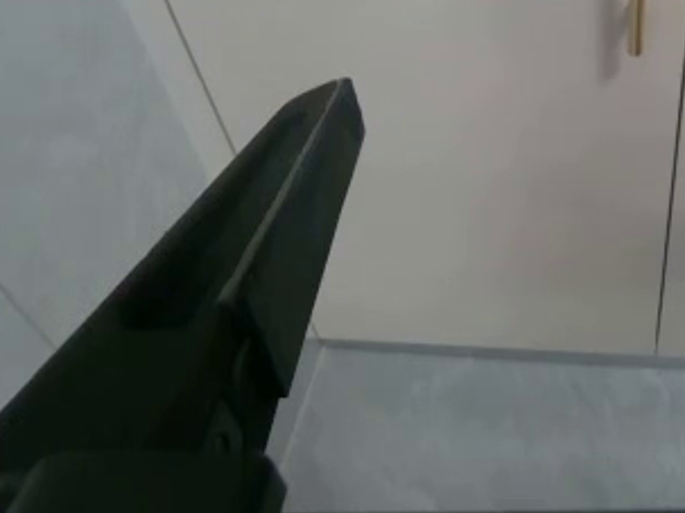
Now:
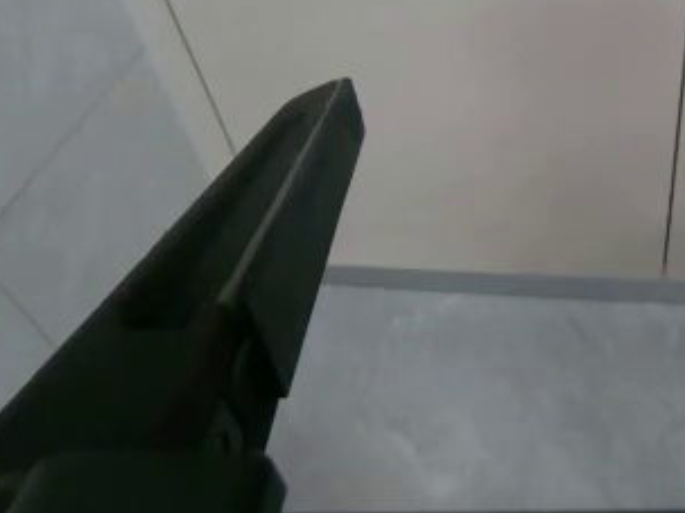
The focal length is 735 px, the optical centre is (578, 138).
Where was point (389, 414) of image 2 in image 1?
[411, 474]
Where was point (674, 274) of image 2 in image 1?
[666, 351]
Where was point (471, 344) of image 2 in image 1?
[482, 406]
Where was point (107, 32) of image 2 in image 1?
[171, 169]
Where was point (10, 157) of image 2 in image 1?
[100, 293]
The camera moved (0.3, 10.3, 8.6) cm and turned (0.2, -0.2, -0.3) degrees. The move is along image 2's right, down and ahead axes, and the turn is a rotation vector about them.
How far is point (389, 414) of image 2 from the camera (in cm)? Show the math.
Match in image 1: (411, 474)
Lens distortion: small
With the camera's turn undone = (411, 474) rotated by (-0.2, 0.2, 0.3) degrees = (412, 476)
Shift in y = 476 - 414 = 62 px
Pixels from centre = 476 - 138 = 338 px
Depth = (focal length × move down - pixels from centre × move ahead) / shift = (735 × 10.3 - 338 × 8.6) / 62 = (7570.5 - 2906.8) / 62 = 4663.7 / 62 = 75.2 cm
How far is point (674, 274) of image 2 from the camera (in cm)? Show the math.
Match in image 1: (666, 351)
Lens distortion: small
With the camera's turn undone = (666, 351) rotated by (-0.2, 0.2, 0.3) degrees = (668, 354)
Shift in y = 354 - 274 = 80 px
Pixels from centre = 354 - 138 = 216 px
Depth = (focal length × move down - pixels from centre × move ahead) / shift = (735 × 10.3 - 216 × 8.6) / 80 = (7570.5 - 1857.6) / 80 = 5712.9 / 80 = 71.4 cm
